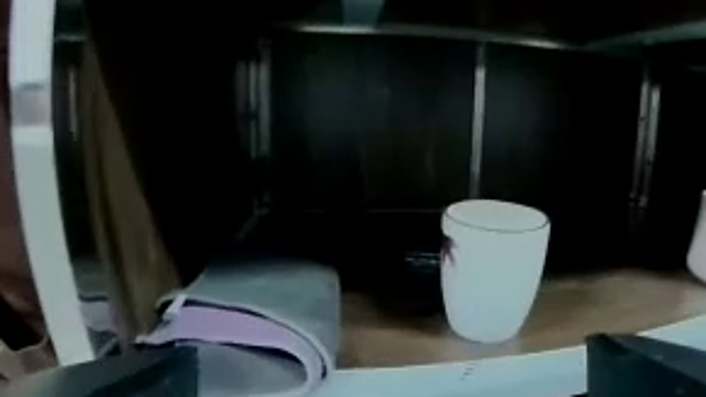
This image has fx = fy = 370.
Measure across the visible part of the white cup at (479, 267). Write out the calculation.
Actual size ≈ 7.3 cm
Edge pixels: (438, 265), (540, 272)
Apparent size = √((540 − 438)² + (272 − 265)²) = 102 px
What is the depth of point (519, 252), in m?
0.24
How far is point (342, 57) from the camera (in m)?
0.57
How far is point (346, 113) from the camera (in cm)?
58.5
